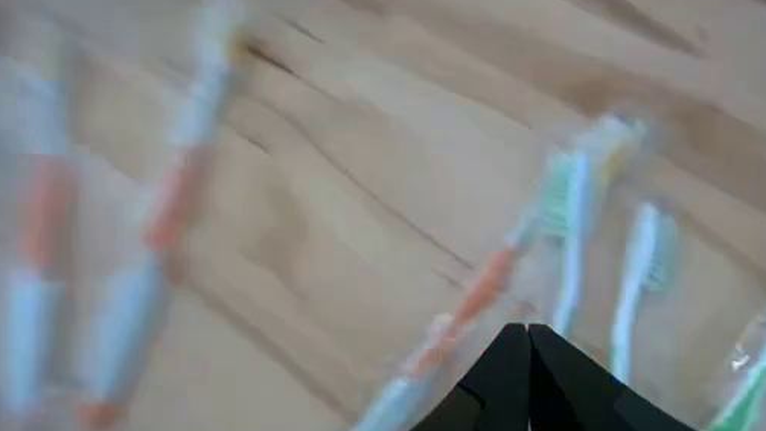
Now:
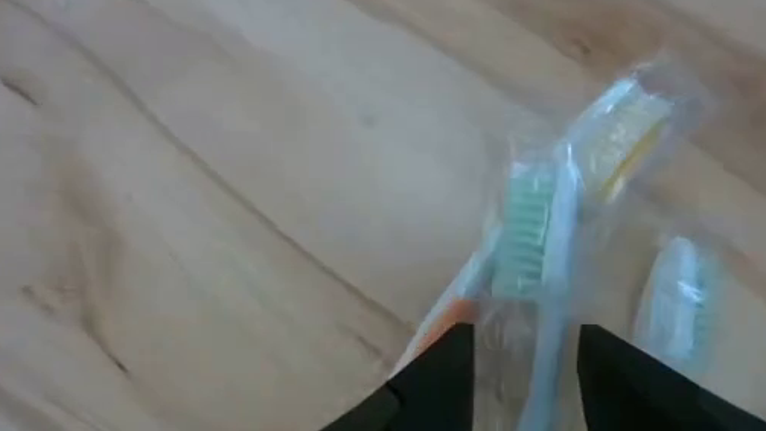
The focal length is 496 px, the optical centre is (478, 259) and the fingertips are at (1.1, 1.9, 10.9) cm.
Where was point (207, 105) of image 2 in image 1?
[356, 145]
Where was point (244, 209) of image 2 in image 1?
[377, 202]
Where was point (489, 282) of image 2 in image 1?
[532, 232]
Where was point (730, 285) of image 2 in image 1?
[683, 235]
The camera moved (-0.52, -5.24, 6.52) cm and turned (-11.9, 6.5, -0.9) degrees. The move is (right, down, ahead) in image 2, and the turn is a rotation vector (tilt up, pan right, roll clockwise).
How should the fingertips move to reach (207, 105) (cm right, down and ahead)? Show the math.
In image 1: (356, 145)
Lens distortion: small
With the camera's turn undone = (356, 145) rotated by (11.9, -6.5, 0.9) degrees = (285, 20)
Parallax in y = 20 - 105 = -85 px
Pixels from centre = 20 - 259 = -239 px
Depth = (focal length * move down - pixels from centre * move ahead) / parallax = (496 * (-5.24) - (-239) * 6.52) / (-85) = (-2599.04 - (-1558.28)) / (-85) = -1040.76 / (-85) = 12.2 cm
Right of the camera = (x - centre x) * depth / focal length = (207 - 478) * 12.2 / 496 = -6.7 cm
Down from the camera = (y - centre y) * depth / focal length = (105 - 259) * 12.2 / 496 = -3.8 cm
From the fingertips = (right, down, depth) - fingertips = (-6.7, -3.8, 12.2) - (1.1, 1.9, 10.9) = (-7.8, -5.7, 1.3) cm
Would the fingertips close on that exact spot? no
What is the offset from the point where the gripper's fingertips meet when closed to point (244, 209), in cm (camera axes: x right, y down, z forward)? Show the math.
In image 1: (377, 202)
Lens distortion: small
With the camera's turn undone = (377, 202) rotated by (11.9, -6.5, 0.9) degrees = (312, 88)
Parallax in y = 88 - 209 = -121 px
Pixels from centre = 88 - 259 = -171 px
Depth = (focal length * move down - pixels from centre * move ahead) / parallax = (496 * (-5.24) - (-171) * 6.52) / (-121) = (-2599.04 - (-1114.92)) / (-121) = -1484.12 / (-121) = 12.3 cm
Right of the camera = (x - centre x) * depth / focal length = (244 - 478) * 12.3 / 496 = -5.8 cm
Down from the camera = (y - centre y) * depth / focal length = (209 - 259) * 12.3 / 496 = -1.2 cm
From the fingertips = (right, down, depth) - fingertips = (-5.8, -1.2, 12.3) - (1.1, 1.9, 10.9) = (-6.9, -3.1, 1.4) cm
Would the fingertips close on that exact spot? no
